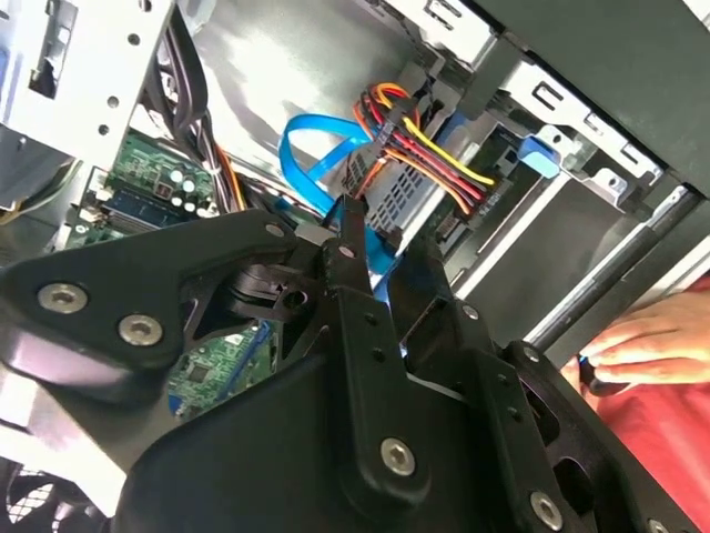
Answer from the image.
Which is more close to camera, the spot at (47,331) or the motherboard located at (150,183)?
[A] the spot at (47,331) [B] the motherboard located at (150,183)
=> [A] the spot at (47,331)
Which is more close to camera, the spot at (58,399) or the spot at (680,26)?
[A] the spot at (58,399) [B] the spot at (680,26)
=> [A] the spot at (58,399)
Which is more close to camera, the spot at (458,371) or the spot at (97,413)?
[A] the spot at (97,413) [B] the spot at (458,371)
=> [A] the spot at (97,413)
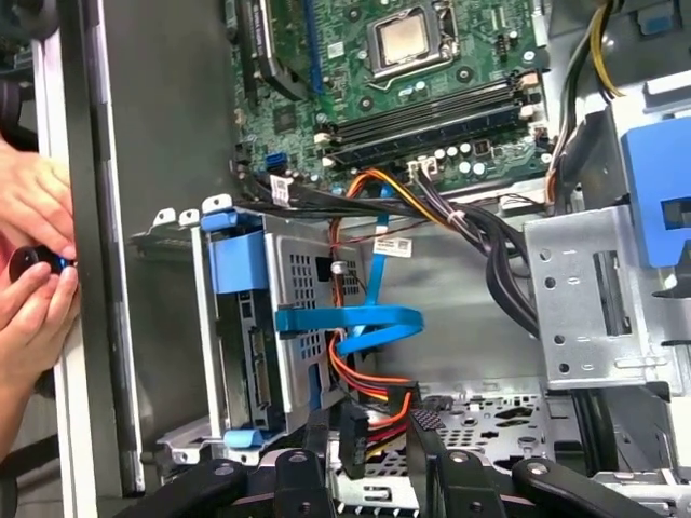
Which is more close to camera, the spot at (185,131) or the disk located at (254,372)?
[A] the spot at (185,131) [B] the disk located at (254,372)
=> [B] the disk located at (254,372)
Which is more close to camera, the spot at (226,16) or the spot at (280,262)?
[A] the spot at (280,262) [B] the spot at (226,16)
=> [A] the spot at (280,262)
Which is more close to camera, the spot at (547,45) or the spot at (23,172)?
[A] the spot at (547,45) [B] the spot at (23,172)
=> [A] the spot at (547,45)
